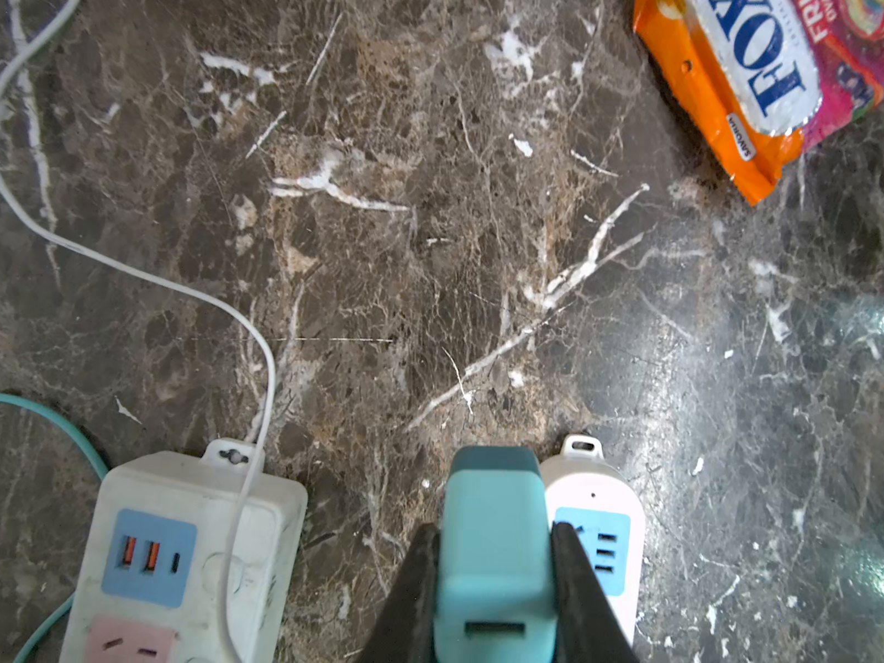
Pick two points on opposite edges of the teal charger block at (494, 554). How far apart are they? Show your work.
True size ≈ 2.4 cm
Endpoints: (440, 554), (551, 554)
Apparent size = 551 - 440 = 111 px
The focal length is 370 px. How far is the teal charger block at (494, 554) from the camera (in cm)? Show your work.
Distance = focal length * true size / apparent size = 370 * 2.4 / 111 = 8.0 cm
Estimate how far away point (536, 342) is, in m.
0.192
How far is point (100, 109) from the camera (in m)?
0.189
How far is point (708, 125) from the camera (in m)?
0.183
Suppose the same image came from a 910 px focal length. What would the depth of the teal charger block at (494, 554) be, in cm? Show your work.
Distance = focal length * true size / apparent size = 910 * 2.4 / 111 = 19.7 cm
